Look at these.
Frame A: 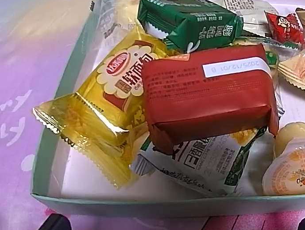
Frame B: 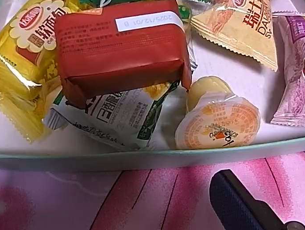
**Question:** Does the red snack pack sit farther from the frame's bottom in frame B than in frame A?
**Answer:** yes

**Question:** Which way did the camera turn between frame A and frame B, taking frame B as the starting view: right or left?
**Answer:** left

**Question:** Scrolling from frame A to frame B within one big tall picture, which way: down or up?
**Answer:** down

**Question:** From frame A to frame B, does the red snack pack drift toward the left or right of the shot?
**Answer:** left

